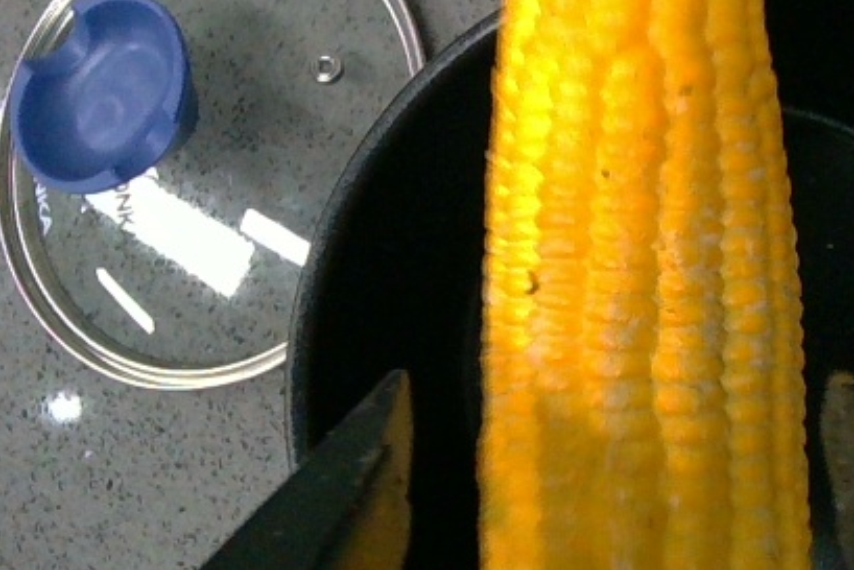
1. Estimate the left/right move needed to align the gripper with the lid @ (x=236, y=15). Answer in millimeters.
Left by 112 mm
2. Estimate the left/right move needed to align the gripper with the corn @ (x=646, y=518). Answer in millimeters.
Right by 7 mm
3. What's the along-axis gap between the gripper tips and the lid @ (x=236, y=15) in millimeters?
~207 mm
